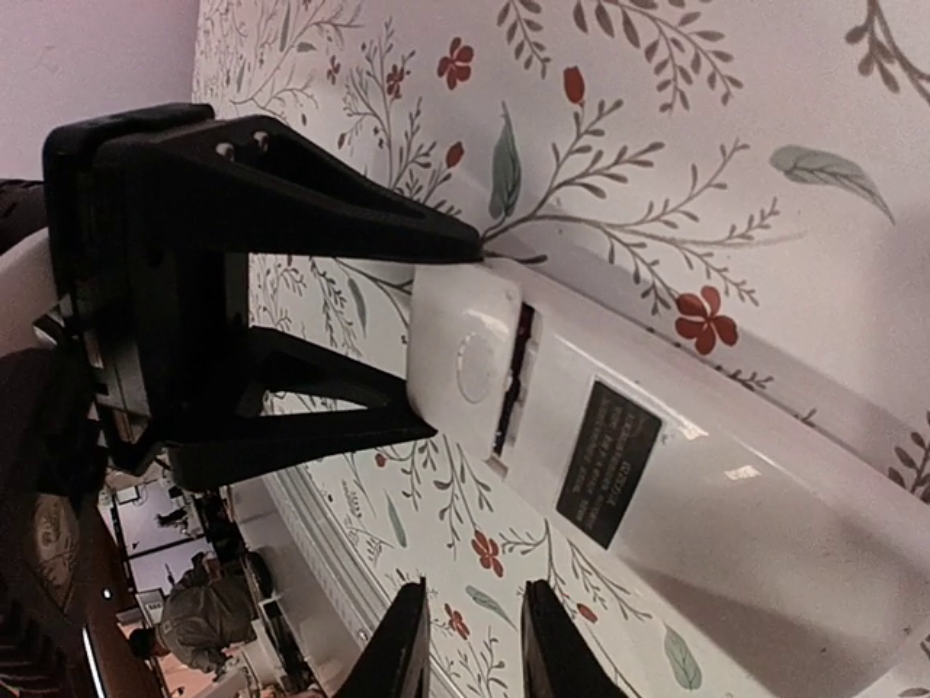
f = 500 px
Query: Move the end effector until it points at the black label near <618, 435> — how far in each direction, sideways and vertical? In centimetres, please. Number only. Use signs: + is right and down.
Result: (2.9, -3.1)
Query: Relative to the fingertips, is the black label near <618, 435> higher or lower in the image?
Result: higher
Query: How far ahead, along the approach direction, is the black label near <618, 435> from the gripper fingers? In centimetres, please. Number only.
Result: 1.6
